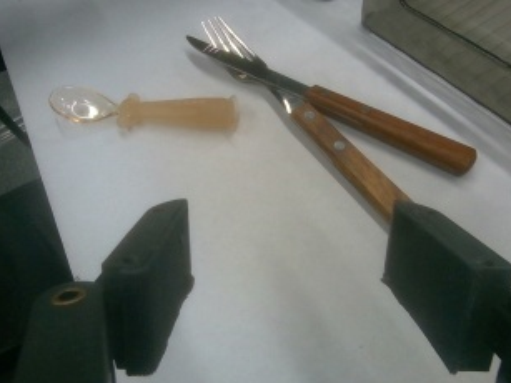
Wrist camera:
Query: Report the depth value at the small spoon seen at (208, 112).
Result: 21.8 centimeters
Query: How much is the width of the tan handle seen at (428, 145)?
Result: 1.4 centimeters
Query: How long do you think the tan handle seen at (428, 145) is?
Result: 9.6 centimeters
Query: What's the depth to the tan handle seen at (428, 145)?
Result: 18.6 centimeters
